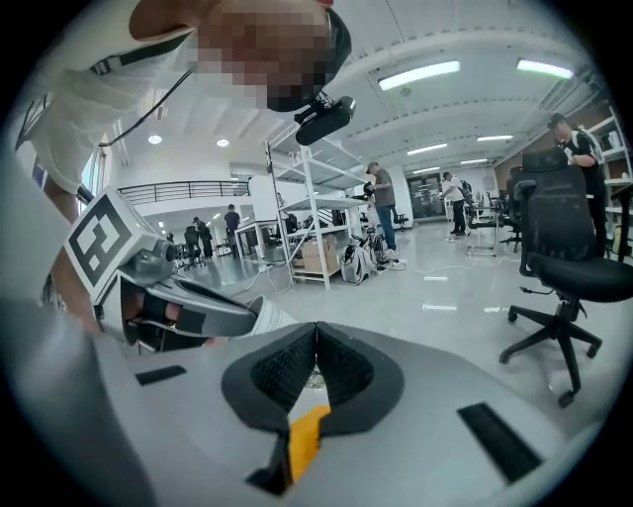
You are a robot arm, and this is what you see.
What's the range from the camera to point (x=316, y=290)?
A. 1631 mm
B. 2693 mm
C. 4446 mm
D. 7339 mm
A.
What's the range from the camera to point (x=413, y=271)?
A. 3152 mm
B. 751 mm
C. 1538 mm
C.
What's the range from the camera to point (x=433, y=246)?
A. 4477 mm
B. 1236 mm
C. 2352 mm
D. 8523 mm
C.
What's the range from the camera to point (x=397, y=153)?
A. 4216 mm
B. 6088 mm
A.
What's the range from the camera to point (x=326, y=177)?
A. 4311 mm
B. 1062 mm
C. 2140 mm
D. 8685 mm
C.
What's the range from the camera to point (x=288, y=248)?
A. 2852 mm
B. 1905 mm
B.
